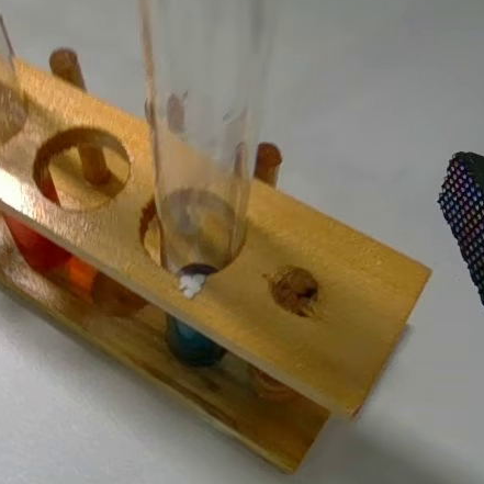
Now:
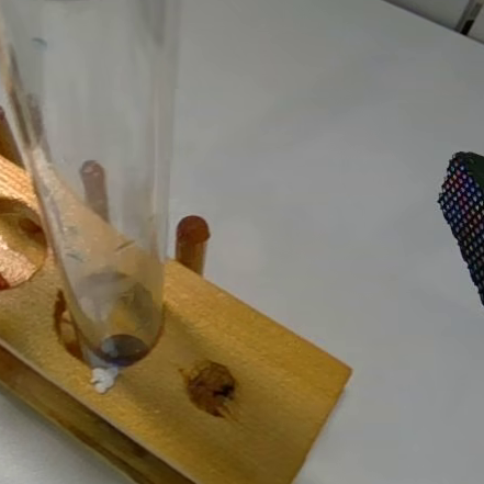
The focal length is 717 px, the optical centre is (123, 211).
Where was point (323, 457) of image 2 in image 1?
[391, 391]
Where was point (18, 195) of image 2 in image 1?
[99, 125]
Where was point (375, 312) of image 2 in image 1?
[437, 253]
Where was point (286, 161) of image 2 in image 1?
[342, 113]
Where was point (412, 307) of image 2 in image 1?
hidden
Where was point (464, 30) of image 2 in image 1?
out of view
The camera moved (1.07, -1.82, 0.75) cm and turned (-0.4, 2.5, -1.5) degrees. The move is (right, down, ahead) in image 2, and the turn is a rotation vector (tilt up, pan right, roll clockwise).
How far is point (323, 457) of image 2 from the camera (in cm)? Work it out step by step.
In image 1: (391, 391)
Lens distortion: small
Without the rotation = (391, 391) rotated by (0.4, -2.5, 1.5) degrees = (351, 389)
Disparity in y = 389 - 457 = -68 px
Pixels from centre = 389 - 211 = 178 px
Depth = (focal length · move down - pixels from centre · move ahead) / disparity = (717 · (-1.82) - 178 · 0.75) / (-68) = (-1304.94 - 133.5) / (-68) = -1438.44 / (-68) = 21.2 cm
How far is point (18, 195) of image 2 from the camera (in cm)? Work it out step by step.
In image 1: (99, 125)
Lens distortion: small
Without the rotation = (99, 125) rotated by (0.4, -2.5, 1.5) degrees = (70, 119)
Disparity in y = 119 - 195 = -76 px
Pixels from centre = 119 - 211 = -92 px
Depth = (focal length · move down - pixels from centre · move ahead) / disparity = (717 · (-1.82) - (-92) · 0.75) / (-76) = (-1304.94 - (-69)) / (-76) = -1235.94 / (-76) = 16.3 cm
